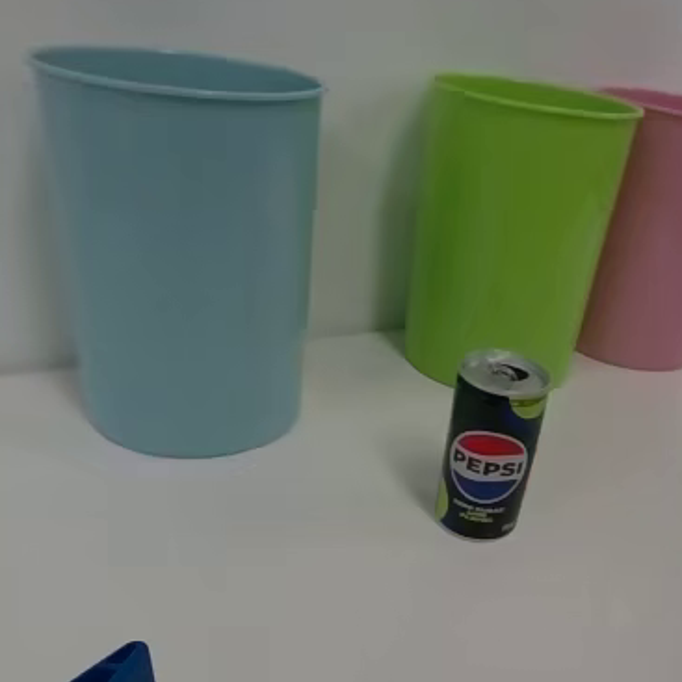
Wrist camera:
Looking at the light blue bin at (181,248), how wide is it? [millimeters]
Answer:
About 148 mm.
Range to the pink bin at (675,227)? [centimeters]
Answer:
It's about 61.8 cm away.
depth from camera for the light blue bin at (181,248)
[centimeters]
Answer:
Close to 40.5 cm.
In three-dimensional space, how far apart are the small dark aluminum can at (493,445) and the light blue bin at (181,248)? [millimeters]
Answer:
They're about 205 mm apart.
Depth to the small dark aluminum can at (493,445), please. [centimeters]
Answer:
About 40.4 cm from the camera.
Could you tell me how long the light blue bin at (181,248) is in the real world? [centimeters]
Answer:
Approximately 26.8 cm.
